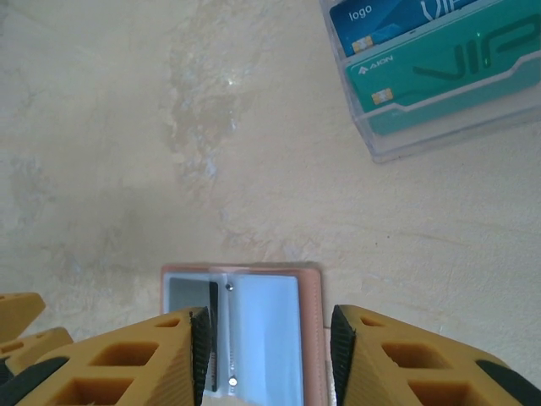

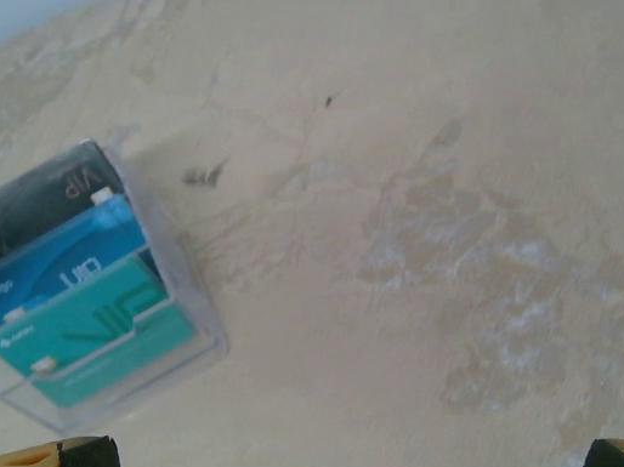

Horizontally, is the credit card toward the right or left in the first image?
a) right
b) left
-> a
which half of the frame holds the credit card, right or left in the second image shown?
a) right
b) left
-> b
